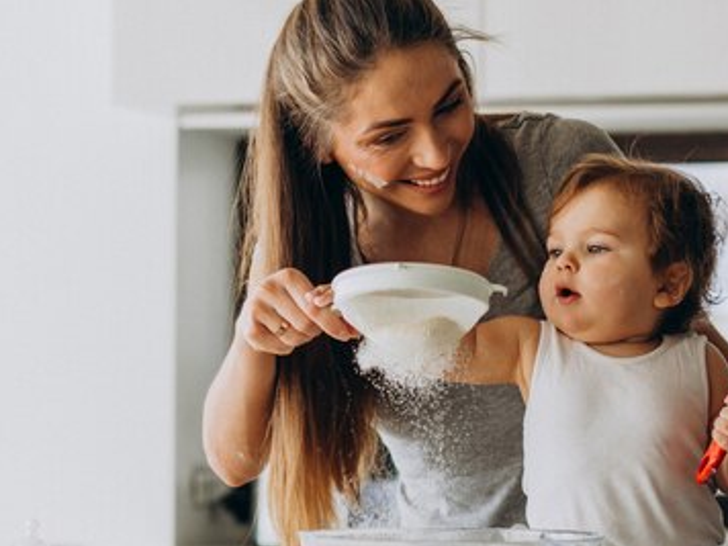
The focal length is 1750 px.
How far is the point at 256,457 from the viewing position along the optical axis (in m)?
1.72

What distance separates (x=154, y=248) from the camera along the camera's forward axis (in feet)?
9.64

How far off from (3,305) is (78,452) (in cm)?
29

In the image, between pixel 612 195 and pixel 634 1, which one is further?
pixel 634 1

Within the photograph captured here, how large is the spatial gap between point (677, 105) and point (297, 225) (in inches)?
44.6

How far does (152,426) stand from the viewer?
9.55 feet

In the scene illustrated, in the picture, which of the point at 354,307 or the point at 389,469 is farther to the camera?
the point at 389,469

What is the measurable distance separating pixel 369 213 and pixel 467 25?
0.91 m

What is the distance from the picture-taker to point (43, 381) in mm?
2963

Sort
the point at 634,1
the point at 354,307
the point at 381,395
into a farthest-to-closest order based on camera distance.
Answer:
the point at 634,1 > the point at 381,395 > the point at 354,307

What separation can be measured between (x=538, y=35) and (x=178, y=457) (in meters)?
0.92

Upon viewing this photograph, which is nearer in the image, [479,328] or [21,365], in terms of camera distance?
[479,328]

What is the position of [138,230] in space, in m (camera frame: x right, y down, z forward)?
(-0.38, -0.07, 2.94)

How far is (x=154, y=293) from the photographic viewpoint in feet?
9.61

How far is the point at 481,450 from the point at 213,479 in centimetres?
127

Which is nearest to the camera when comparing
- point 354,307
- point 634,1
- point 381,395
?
point 354,307

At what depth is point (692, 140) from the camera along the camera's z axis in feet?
9.92

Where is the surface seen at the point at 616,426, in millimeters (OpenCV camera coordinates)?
(214, 130, 1480)

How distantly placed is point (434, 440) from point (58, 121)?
4.59 ft

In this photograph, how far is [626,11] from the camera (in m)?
2.64

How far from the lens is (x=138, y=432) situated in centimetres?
292

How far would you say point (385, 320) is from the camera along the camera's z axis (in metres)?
1.44

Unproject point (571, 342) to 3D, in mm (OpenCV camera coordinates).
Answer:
(188, 63, 1583)
